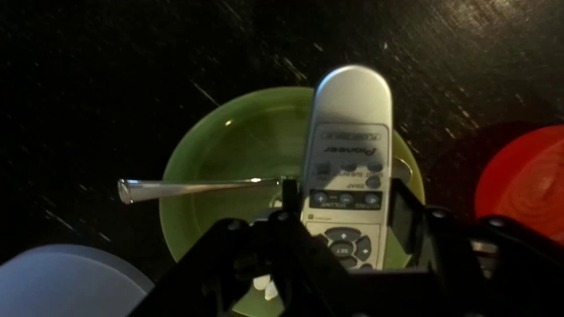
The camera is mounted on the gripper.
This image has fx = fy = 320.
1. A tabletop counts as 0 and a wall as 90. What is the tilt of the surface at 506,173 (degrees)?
74
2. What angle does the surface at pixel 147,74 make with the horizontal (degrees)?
0
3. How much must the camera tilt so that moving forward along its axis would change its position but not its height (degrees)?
71
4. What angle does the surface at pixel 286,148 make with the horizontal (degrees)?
3
